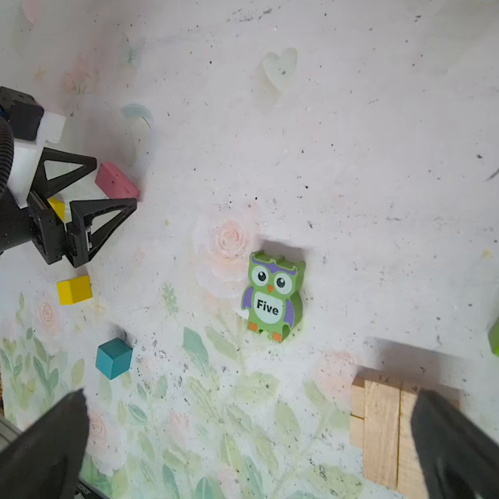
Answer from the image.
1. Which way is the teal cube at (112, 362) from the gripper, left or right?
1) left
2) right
1) left
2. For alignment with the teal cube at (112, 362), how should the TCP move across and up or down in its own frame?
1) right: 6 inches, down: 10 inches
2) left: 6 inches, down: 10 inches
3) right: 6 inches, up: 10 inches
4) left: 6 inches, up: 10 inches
2) left: 6 inches, down: 10 inches
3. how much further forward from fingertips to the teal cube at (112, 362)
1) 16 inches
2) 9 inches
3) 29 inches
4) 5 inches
2) 9 inches
